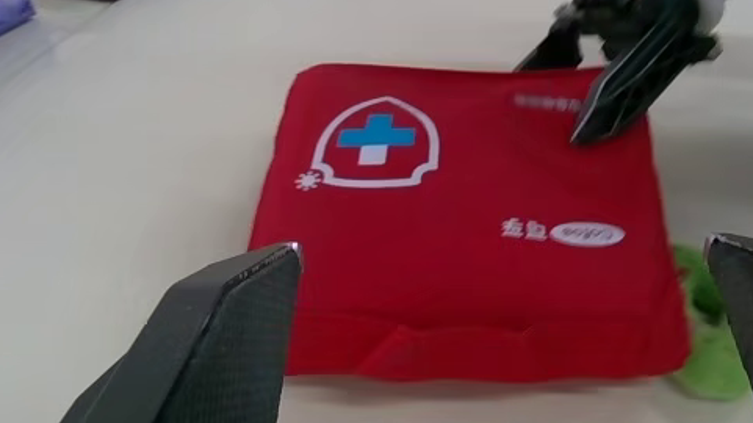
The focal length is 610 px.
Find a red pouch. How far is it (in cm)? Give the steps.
Location: (476, 246)
Edge pixels: (256, 220), (664, 226)
Size in the image = √((664 − 256)² + (226 − 220)²) = 408 px
Actual size ≈ 16.4 cm
Distance from the camera = focal length × actual size / size in the image = 610 × 16.4 / 408 = 24.5 cm
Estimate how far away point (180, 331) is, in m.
0.067
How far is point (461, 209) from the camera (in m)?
0.247
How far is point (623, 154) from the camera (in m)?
0.266
